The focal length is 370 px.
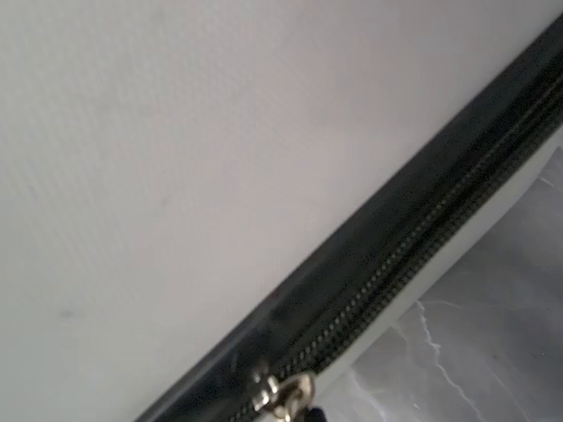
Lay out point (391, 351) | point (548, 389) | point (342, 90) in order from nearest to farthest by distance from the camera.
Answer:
point (342, 90) < point (548, 389) < point (391, 351)

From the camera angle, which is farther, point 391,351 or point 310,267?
point 391,351

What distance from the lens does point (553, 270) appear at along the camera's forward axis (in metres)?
0.17

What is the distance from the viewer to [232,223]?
2.51 inches

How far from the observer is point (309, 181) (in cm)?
6.7

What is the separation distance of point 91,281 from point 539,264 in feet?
0.62

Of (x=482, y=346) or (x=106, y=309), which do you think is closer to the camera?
(x=106, y=309)

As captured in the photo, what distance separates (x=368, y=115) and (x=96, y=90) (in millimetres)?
43

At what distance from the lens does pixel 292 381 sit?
0.08 metres

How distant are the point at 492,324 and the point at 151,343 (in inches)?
6.33

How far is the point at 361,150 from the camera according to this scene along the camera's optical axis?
69 mm

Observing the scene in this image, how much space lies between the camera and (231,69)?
52 millimetres

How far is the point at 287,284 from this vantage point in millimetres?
78

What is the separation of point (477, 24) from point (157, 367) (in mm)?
86

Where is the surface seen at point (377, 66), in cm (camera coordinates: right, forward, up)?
(1.6, 6.1, 2.2)

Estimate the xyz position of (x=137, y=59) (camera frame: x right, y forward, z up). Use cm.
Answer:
(-1.8, 4.8, 1.8)

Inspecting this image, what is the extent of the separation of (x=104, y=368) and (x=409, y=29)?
75 millimetres

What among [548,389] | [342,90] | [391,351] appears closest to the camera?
[342,90]

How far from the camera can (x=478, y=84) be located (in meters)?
0.08

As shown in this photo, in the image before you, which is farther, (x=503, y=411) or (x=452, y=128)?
(x=503, y=411)

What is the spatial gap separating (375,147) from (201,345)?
0.05 m

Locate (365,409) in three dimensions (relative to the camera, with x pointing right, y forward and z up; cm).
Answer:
(4.1, 17.9, -9.1)

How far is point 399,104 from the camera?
0.224 feet
